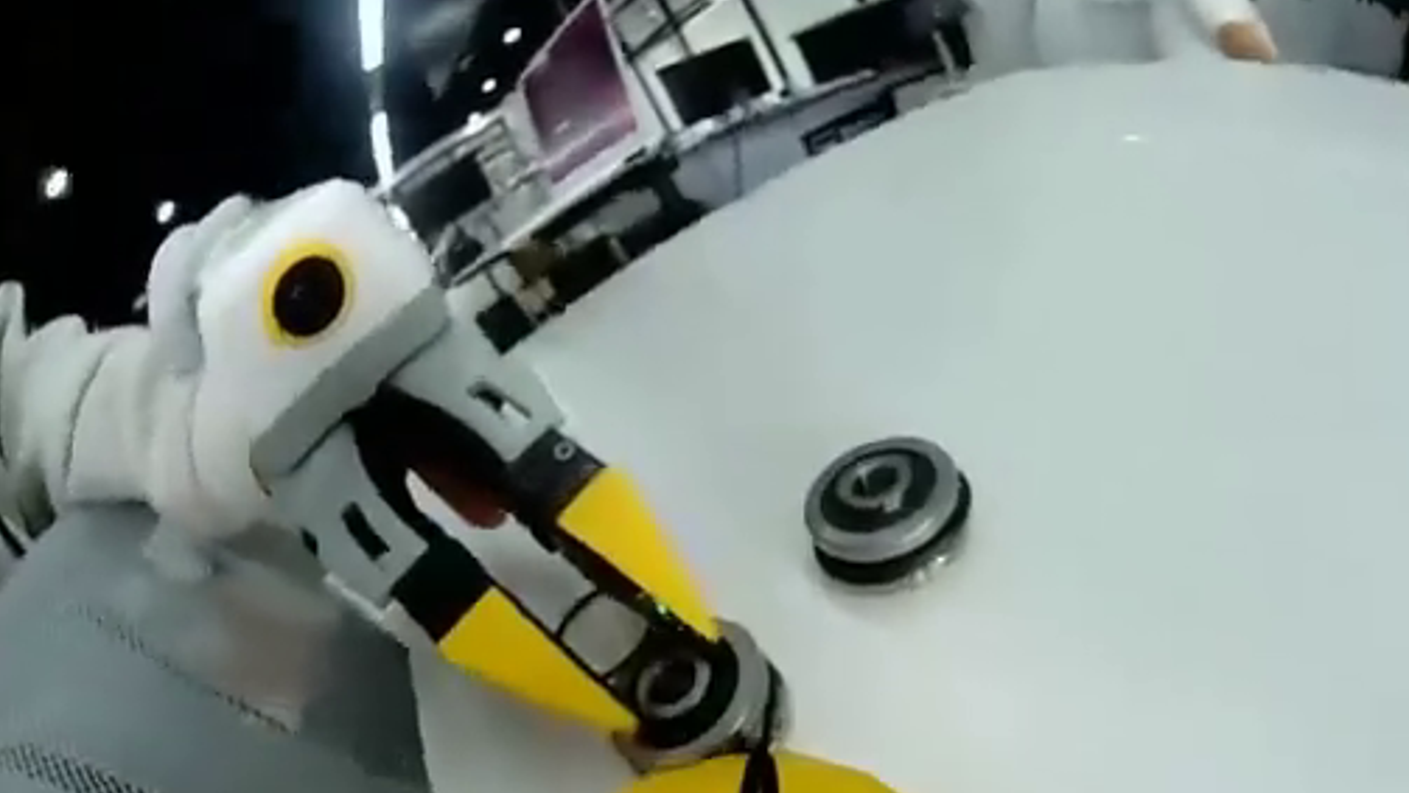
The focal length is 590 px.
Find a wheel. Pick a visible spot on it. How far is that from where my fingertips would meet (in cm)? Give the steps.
Where the fingertips would meet: pixel (770, 732), depth: about 12.5 cm
Wheel: pixel (889, 508), depth: about 14.2 cm
Forward = object depth - fingertip depth = 14.2 - 12.5 = 1.7 cm
Right of the fingertips: about 3.0 cm
Down from the fingertips: about -5.0 cm
Total distance = sqrt(forward^2 + right^2 + down^2) = sqrt(1.7^2 + 3.0^2 + (-5.0)^2) = 6.1 cm
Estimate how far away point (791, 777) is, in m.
0.090
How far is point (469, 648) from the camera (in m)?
0.123
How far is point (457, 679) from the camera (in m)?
0.195
